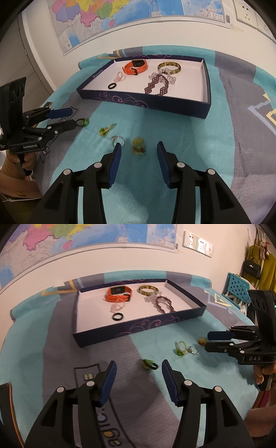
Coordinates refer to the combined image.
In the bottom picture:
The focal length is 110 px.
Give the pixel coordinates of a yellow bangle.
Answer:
[148,290]

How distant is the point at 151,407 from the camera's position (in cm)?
10.7

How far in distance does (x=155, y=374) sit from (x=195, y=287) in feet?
1.428

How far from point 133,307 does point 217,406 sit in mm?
236

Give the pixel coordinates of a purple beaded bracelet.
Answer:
(164, 304)

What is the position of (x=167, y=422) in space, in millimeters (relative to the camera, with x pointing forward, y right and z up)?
(93, 34, -103)

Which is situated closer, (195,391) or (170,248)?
(195,391)

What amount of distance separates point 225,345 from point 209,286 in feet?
1.946

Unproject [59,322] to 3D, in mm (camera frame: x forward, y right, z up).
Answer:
(193, -177, 29)

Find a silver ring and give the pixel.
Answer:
(193, 349)

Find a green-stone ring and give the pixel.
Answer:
[149, 364]

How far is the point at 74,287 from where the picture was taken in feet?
0.940

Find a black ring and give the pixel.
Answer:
[118,317]

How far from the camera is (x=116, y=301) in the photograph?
0.247 meters

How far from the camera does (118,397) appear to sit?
11.4 cm

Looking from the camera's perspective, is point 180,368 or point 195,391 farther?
point 180,368

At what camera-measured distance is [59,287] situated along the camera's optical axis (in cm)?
25.9

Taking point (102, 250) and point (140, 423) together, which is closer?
point (140, 423)

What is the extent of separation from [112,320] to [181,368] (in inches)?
5.93

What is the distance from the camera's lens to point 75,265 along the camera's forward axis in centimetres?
25.2

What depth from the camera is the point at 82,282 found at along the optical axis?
0.948 ft

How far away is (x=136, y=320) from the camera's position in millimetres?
166

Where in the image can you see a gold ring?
[181, 347]
